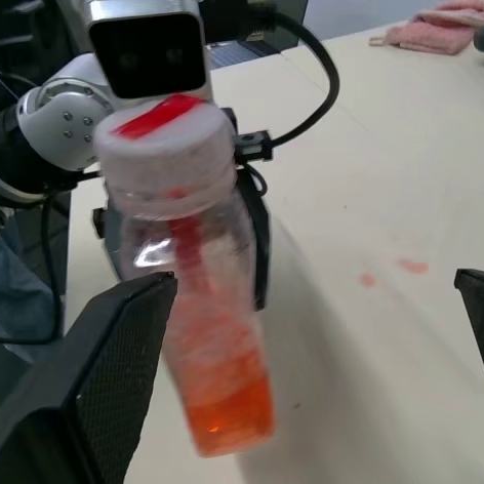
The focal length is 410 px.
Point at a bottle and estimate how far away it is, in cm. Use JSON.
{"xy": [165, 153], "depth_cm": 12.7}
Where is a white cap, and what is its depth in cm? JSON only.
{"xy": [165, 173], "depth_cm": 12.9}
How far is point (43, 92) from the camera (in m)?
0.246
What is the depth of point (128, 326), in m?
0.074
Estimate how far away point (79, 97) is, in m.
0.242
